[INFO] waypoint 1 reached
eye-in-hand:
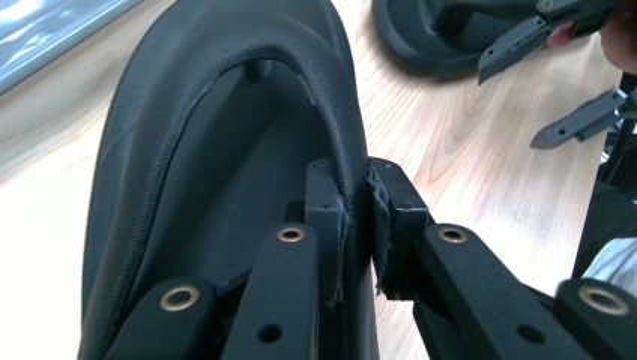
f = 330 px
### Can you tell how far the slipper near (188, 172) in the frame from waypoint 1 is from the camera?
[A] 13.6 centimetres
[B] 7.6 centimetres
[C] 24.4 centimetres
A

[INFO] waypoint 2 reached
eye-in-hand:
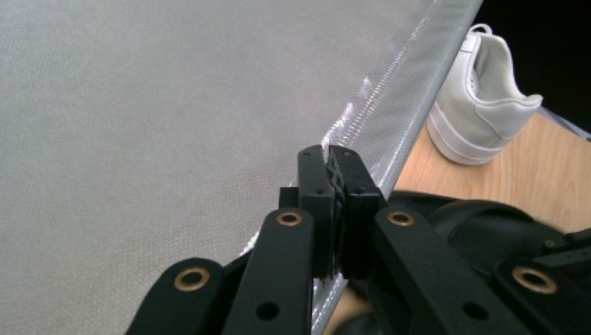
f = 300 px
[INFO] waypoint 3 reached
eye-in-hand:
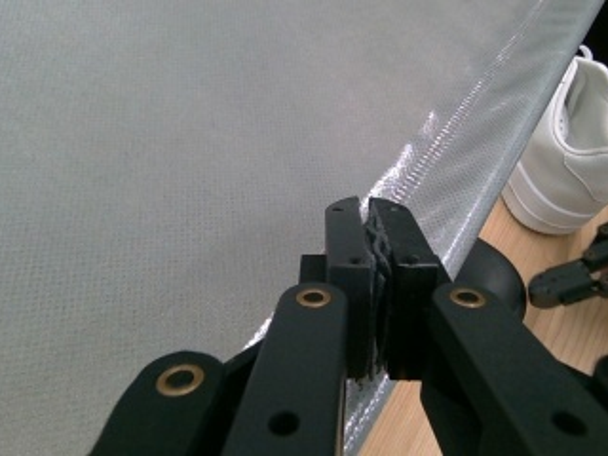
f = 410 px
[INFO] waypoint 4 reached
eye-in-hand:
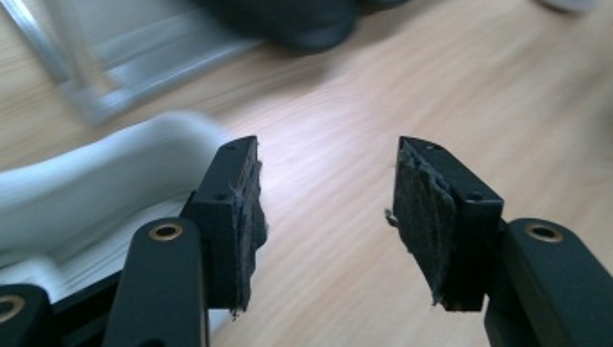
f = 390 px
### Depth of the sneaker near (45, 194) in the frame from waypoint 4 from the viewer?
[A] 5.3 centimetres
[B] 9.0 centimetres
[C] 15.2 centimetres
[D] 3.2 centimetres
C

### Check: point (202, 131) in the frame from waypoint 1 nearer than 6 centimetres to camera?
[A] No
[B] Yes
A

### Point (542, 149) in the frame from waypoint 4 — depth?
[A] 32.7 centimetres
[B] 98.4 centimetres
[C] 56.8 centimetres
A

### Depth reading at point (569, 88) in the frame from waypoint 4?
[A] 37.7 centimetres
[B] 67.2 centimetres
A

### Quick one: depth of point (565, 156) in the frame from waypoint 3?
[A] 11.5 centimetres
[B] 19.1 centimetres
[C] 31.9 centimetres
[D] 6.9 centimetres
C

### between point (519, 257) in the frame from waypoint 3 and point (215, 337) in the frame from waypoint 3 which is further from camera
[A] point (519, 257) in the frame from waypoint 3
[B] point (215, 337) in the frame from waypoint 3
A

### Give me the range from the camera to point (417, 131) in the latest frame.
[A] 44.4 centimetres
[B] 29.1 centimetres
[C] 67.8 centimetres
B

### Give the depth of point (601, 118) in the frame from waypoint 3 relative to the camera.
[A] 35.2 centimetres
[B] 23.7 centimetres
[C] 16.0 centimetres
A

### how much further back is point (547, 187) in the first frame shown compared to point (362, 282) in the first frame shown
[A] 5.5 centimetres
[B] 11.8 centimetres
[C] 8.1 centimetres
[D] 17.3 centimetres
D

